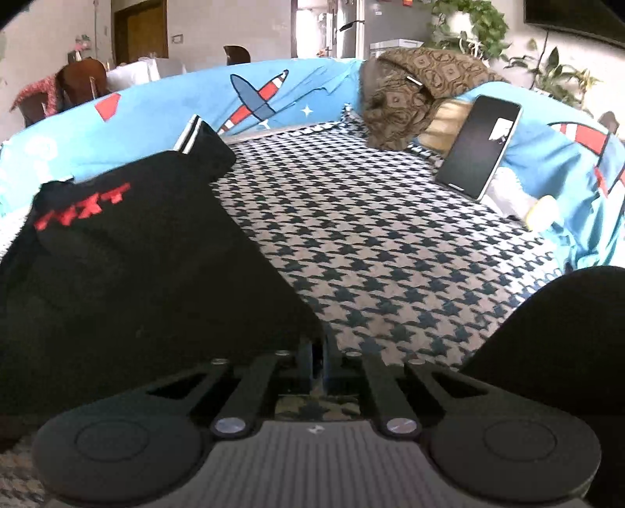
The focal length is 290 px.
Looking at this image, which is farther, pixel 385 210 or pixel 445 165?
pixel 445 165

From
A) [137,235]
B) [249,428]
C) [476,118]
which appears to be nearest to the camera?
[249,428]

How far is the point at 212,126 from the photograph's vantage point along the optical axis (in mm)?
496

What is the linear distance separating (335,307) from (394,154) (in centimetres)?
33.4

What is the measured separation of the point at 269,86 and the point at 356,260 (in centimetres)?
47.9

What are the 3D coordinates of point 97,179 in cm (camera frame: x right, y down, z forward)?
(-32.4, -13.8, 33.2)

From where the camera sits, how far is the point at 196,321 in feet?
0.622

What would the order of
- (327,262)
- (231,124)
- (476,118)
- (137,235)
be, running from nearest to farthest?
(327,262) < (137,235) < (476,118) < (231,124)

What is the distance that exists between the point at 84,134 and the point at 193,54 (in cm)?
374.5

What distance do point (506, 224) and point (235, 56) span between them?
2.585 meters

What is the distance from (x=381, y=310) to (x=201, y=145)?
0.373 meters

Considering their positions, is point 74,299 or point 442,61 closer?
point 74,299

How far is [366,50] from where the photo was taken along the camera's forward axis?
1.550 metres

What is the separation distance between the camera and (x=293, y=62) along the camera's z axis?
508 millimetres

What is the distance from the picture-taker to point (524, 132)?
0.268 m

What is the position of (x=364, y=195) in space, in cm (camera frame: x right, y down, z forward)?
(5.6, -8.5, 31.7)

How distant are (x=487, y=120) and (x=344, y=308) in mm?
324

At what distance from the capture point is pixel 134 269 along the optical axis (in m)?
0.226

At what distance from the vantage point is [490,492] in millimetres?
31

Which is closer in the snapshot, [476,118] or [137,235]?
[137,235]

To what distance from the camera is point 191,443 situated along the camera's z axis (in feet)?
0.155

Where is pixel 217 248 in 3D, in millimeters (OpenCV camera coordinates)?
(-85, -20, 246)

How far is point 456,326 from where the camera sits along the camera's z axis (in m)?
0.194
